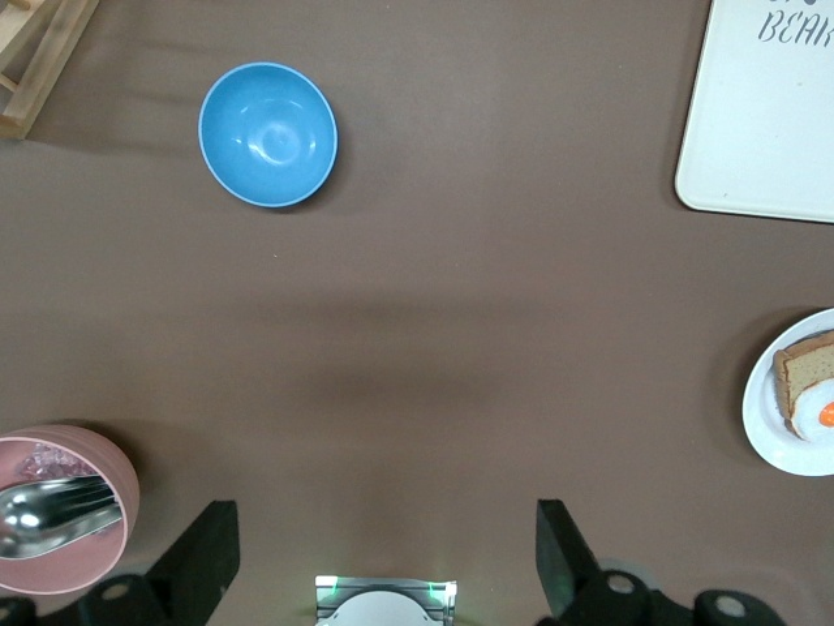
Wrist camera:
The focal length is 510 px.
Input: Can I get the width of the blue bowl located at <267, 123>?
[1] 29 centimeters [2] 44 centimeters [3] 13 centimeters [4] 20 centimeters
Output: [3] 13 centimeters
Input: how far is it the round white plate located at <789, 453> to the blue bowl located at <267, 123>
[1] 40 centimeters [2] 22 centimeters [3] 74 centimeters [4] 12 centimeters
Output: [3] 74 centimeters
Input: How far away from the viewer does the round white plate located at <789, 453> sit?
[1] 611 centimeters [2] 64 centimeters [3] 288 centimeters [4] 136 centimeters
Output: [2] 64 centimeters
